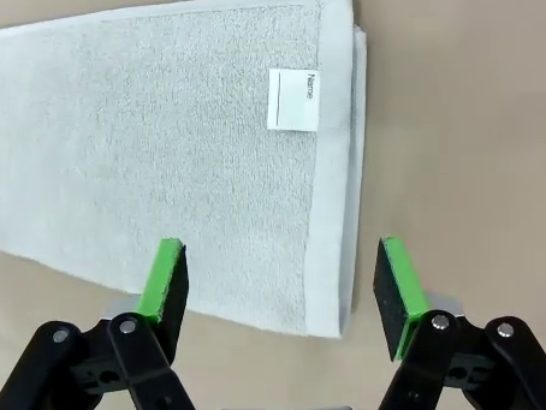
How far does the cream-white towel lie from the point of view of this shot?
0.264 meters

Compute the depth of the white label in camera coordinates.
0.226 meters

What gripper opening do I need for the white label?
0.027 meters

